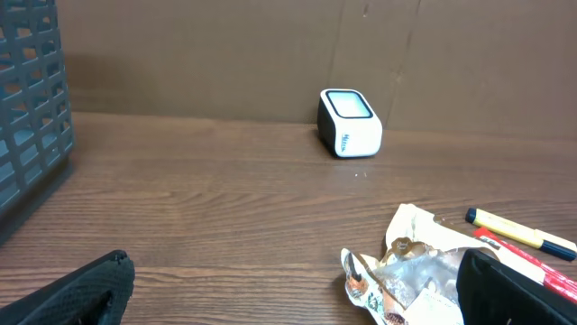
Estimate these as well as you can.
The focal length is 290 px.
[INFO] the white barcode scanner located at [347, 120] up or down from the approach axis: down
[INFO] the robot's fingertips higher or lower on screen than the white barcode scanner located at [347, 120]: lower
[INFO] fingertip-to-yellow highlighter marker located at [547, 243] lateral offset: right by 31.3 cm
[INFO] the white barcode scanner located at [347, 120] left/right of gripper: right
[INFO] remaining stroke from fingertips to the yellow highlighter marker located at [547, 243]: 20.4 cm
